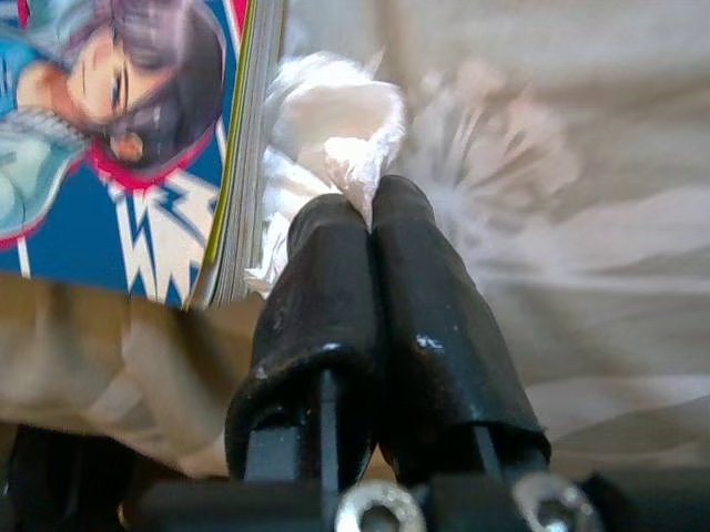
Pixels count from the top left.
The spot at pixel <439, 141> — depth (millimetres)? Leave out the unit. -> 105
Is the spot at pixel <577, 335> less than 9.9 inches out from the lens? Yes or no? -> Yes.
